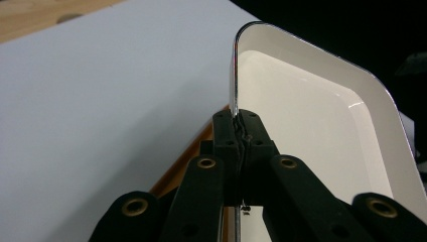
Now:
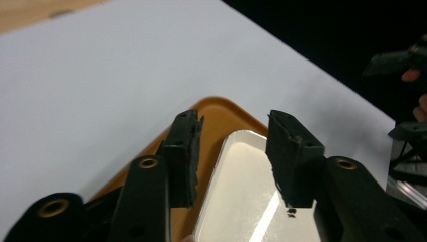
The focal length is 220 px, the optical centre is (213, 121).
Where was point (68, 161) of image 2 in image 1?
[93, 179]
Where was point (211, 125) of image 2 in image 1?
hidden
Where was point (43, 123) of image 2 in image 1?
[62, 137]
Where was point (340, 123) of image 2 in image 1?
hidden
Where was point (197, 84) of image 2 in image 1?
[217, 89]
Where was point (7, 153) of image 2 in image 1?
[26, 173]
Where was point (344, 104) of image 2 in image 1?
hidden
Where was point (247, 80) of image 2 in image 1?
hidden
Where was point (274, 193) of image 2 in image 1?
hidden
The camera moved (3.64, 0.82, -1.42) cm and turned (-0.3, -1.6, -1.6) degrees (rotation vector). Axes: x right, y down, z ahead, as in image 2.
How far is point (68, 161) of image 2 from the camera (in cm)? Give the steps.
Same point in image 1: (93, 179)
Lens distortion: small
Corrected for the turn = (93, 179) rotated by (0.3, 1.6, 1.6) degrees = (99, 174)
Parallax in x = 99 - 68 = 31 px
Pixels from centre = 99 - 213 = -114 px
Depth = (focal length × move right - pixels from centre × move ahead) / parallax = (220 × 3.64 - (-114) × (-1.42)) / 31 = (800.8 - 161.88) / 31 = 638.92 / 31 = 20.6 cm
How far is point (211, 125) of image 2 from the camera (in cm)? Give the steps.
Same point in image 1: hidden, so can't triangulate
Depth by eye ≈ 27.0 cm
